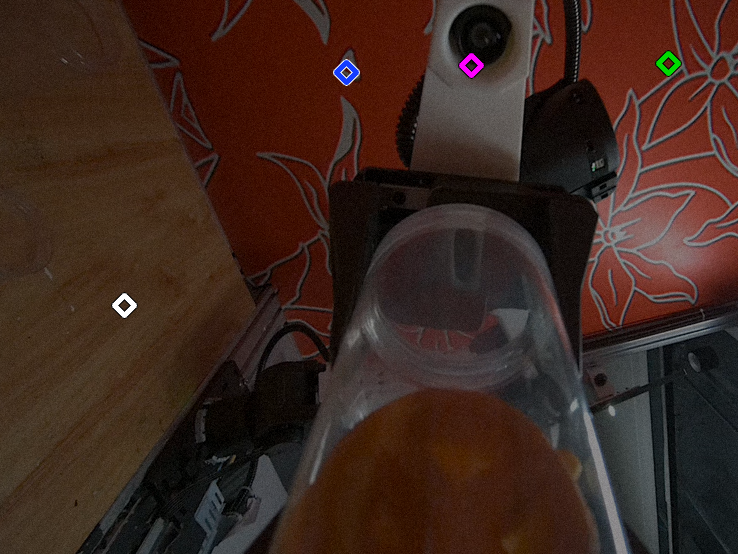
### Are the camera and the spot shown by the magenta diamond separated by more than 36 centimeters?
No.

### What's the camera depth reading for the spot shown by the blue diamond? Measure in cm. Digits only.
68.3

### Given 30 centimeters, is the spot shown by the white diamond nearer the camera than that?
No.

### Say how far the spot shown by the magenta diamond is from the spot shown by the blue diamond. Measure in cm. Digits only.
57.0

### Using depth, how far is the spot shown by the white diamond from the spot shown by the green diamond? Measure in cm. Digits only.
82.1

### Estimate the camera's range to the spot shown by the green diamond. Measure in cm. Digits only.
61.1

